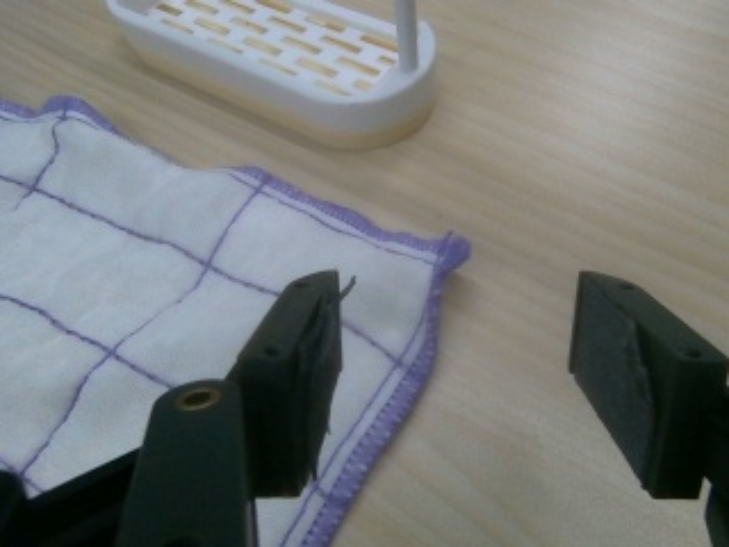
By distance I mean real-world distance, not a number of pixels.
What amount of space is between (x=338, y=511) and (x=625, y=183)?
0.515ft

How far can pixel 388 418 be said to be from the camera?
0.503 ft

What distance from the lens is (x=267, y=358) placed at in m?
0.070

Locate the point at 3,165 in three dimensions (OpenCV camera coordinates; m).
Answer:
(-0.156, -0.047, 0.230)

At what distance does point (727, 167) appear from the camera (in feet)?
0.601

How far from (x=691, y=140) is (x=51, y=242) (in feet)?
0.857

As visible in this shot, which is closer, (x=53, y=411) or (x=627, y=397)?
(x=627, y=397)

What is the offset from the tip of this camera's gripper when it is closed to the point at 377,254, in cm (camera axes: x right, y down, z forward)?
(-1.5, -1.4, 7.2)

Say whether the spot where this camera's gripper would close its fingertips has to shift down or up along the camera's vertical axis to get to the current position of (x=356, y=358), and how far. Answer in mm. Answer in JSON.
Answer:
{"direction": "down", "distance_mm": 22}

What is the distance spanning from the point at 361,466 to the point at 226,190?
0.118 m

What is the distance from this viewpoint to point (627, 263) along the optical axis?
6.64 inches

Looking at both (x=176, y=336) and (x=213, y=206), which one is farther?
(x=213, y=206)

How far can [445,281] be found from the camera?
0.174 m

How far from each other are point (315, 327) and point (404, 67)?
14.2 cm

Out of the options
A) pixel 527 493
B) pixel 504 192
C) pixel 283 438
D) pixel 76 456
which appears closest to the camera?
pixel 283 438

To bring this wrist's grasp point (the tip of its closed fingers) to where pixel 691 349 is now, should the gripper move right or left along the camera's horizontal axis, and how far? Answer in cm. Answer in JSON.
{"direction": "right", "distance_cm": 2.7}

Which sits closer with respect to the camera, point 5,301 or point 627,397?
point 627,397

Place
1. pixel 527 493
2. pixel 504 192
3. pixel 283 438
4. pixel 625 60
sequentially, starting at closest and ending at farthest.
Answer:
pixel 283 438
pixel 527 493
pixel 504 192
pixel 625 60

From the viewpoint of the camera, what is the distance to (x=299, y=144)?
8.50 inches

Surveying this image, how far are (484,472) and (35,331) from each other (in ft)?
0.534

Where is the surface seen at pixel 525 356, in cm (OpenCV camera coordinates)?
(5.3, 2.7, 15.8)

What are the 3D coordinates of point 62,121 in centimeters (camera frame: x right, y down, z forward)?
(-12.7, -6.4, 22.2)

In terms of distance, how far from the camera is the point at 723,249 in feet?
0.545

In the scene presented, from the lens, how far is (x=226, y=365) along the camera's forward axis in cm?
17.0

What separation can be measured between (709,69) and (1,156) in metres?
0.319

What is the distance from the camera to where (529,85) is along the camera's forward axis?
217mm

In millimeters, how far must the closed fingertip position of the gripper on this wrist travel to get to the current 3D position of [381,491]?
68
